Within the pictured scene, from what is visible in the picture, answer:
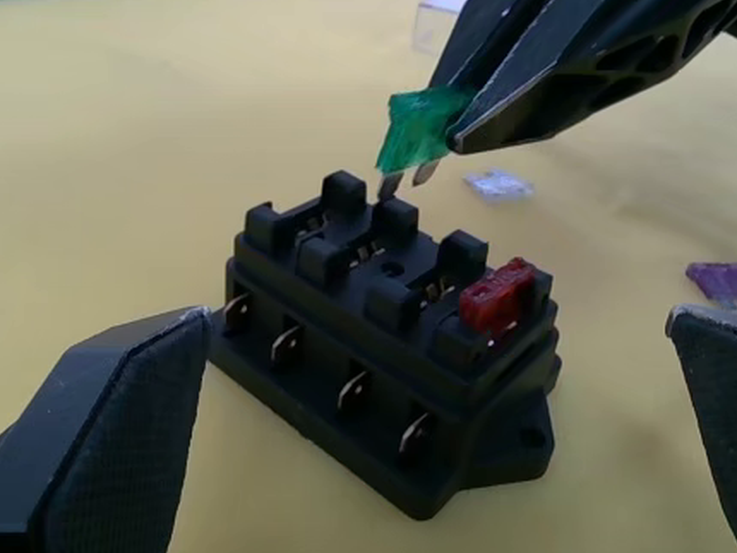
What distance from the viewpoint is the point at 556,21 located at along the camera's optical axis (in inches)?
4.01

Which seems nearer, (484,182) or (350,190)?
(350,190)

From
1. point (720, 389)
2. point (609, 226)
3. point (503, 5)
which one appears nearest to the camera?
point (720, 389)

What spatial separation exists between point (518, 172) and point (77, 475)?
0.695ft

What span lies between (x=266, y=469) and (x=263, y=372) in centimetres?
2.1

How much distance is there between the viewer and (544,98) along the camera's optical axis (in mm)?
110

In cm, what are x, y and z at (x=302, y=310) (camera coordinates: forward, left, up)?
(14.0, 1.4, -0.7)

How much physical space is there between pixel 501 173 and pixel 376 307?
0.131 metres

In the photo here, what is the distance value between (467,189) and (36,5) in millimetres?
278

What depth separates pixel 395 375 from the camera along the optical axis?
0.418ft

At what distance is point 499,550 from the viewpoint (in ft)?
0.396

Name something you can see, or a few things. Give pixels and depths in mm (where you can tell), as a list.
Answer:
- green fuse [415, 129]: 108 mm
- red fuse [497, 298]: 124 mm
- purple fuse [729, 281]: 199 mm
- pale grey fuse [497, 184]: 238 mm
- clear cover [444, 23]

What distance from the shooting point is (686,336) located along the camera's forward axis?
9.6cm

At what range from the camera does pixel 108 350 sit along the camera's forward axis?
7.7 cm

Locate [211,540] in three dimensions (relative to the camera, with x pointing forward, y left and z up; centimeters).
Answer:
(11.6, 2.7, -4.5)

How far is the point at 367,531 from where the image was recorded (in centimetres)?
12.2

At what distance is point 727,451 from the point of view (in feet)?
0.283

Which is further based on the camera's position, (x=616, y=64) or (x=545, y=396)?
(x=545, y=396)
